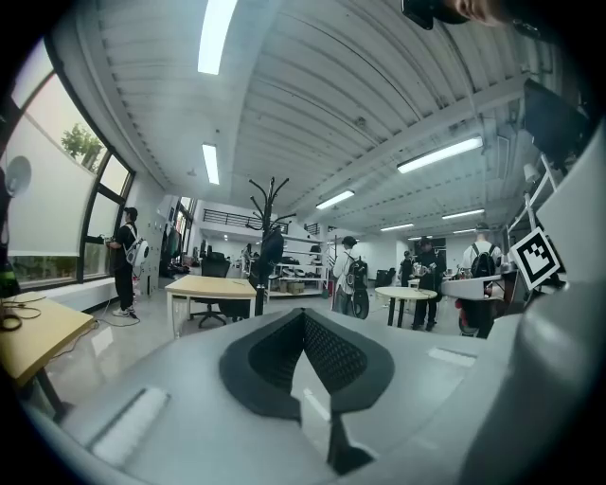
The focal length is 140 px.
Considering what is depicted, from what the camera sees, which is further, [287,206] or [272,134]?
[287,206]

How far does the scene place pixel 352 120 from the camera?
1.403 m

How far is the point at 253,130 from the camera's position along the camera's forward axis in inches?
64.65

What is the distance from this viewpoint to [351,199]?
11.670 feet

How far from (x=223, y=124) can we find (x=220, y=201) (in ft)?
8.619

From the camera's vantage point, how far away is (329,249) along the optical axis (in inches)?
192.94

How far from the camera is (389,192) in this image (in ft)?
9.717

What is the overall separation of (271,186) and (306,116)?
1247 millimetres

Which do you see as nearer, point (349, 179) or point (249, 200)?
point (349, 179)

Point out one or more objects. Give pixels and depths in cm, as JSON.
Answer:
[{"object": "stand", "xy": [259, 297], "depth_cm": 86.9}]

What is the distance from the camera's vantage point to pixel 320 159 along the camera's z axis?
7.337 ft

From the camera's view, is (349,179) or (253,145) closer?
(253,145)

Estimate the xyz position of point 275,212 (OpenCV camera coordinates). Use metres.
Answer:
(-0.884, -0.901, 4.433)

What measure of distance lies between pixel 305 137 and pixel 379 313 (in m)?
3.783

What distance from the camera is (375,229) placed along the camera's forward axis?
5348 millimetres

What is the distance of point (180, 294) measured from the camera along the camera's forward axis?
1095mm

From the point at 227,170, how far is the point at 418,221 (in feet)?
19.945

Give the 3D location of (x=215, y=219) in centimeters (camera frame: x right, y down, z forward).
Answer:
(-369.9, -91.7, 545.2)
